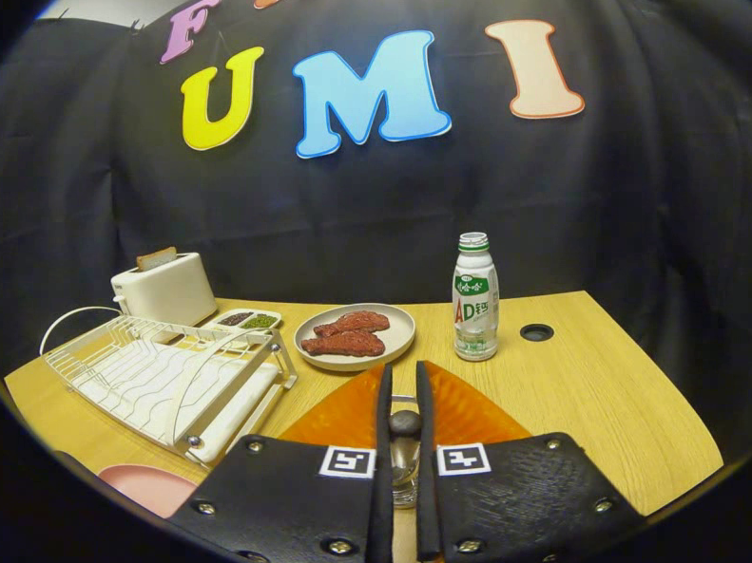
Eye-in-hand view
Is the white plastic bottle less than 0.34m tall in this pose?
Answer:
Yes
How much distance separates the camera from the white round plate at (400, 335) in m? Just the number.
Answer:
0.488
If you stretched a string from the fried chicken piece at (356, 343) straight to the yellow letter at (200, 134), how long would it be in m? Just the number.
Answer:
0.746
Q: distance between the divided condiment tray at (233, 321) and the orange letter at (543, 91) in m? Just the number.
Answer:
0.851
